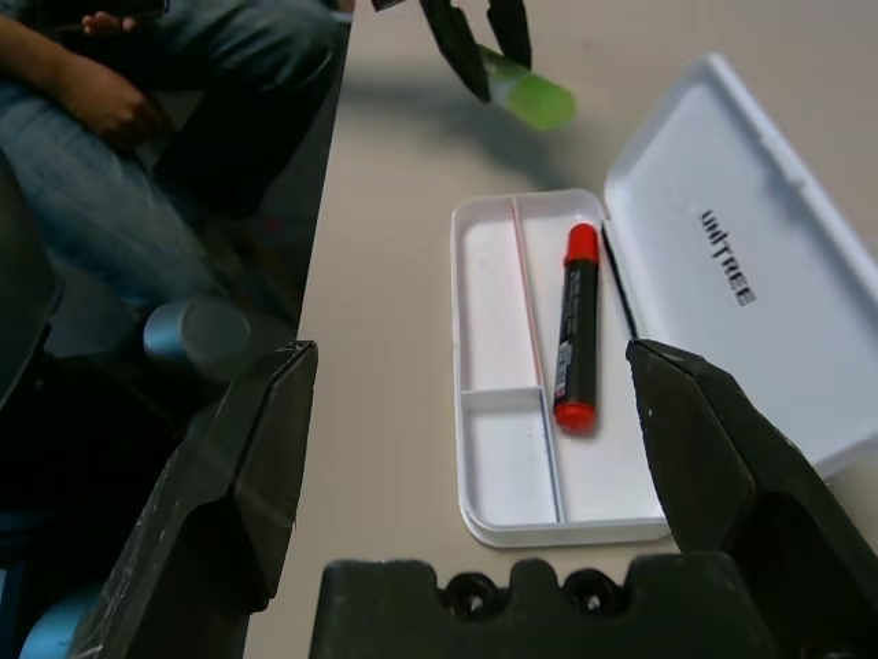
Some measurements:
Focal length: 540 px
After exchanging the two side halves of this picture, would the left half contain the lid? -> Yes
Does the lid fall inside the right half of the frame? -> Yes
